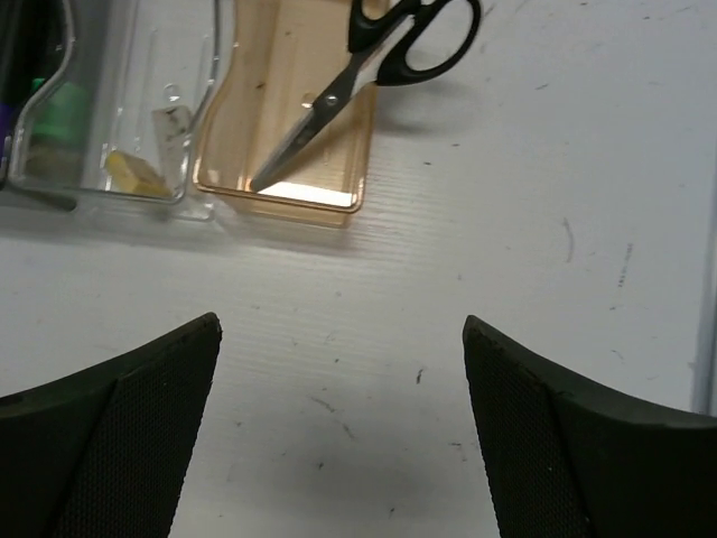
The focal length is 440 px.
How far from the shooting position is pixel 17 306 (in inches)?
10.15

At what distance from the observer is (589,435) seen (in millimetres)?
67

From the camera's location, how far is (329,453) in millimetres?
262

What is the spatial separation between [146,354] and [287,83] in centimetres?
21.8

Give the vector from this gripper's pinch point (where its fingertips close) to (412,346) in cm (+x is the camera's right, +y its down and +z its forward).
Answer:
(3.9, 2.7, 11.9)

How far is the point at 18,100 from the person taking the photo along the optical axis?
244 millimetres

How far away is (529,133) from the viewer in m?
0.279

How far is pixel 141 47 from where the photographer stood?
0.884 feet

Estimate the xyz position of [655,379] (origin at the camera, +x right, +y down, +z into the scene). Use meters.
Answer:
(0.188, 0.065, 0.274)

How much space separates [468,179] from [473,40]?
0.090m

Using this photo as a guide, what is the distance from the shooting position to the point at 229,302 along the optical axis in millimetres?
264

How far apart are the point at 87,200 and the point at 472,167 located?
237 millimetres

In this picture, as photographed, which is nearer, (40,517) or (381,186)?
(40,517)

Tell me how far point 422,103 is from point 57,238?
0.782ft

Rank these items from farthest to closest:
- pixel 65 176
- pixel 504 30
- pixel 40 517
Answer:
pixel 504 30 > pixel 65 176 > pixel 40 517

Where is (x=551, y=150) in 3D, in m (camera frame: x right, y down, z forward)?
(0.123, -0.080, 0.279)

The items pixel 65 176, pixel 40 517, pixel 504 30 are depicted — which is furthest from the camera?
pixel 504 30

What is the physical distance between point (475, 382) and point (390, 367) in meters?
0.137

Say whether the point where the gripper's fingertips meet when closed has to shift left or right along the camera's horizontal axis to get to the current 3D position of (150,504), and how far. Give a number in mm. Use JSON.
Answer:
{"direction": "left", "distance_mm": 42}

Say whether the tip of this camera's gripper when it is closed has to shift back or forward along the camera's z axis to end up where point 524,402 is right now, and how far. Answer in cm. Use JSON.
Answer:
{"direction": "back", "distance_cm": 5.5}

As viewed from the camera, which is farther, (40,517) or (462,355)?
(462,355)

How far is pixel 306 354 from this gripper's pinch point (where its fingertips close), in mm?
122

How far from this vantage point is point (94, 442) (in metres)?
0.080

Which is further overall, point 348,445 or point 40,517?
point 348,445

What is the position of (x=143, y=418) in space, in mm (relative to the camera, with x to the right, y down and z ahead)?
(-48, 32, 98)

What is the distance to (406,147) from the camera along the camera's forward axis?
0.901 ft

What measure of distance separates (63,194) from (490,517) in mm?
312
